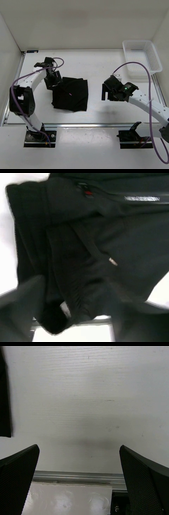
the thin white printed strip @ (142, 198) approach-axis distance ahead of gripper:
9.0 centimeters.
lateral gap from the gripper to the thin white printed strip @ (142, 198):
Right 8.0 centimeters.
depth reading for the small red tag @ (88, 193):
16.4 centimeters.
